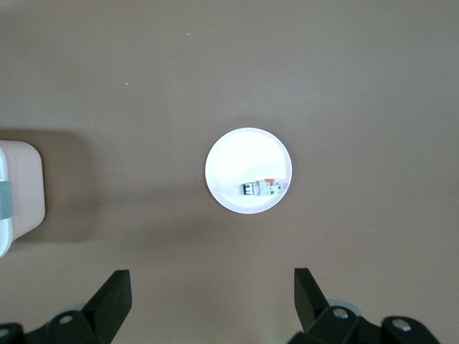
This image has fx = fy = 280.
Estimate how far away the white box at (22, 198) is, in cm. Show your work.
True span ≈ 18.6 cm
Edges: (22, 142), (22, 234)
Span in pixels = 234 - 142 = 92 px
Distance from the camera = focal length * true span / span in pixels = 280 * 18.6 / 92 = 56.6 cm
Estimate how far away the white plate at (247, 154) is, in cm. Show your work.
True span ≈ 18.4 cm
Edges: (248, 127), (248, 213)
Span in pixels = 213 - 127 = 86 px
Distance from the camera = focal length * true span / span in pixels = 280 * 18.4 / 86 = 59.9 cm
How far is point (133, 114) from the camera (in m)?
0.596
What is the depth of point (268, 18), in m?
0.569
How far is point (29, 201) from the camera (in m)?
0.546
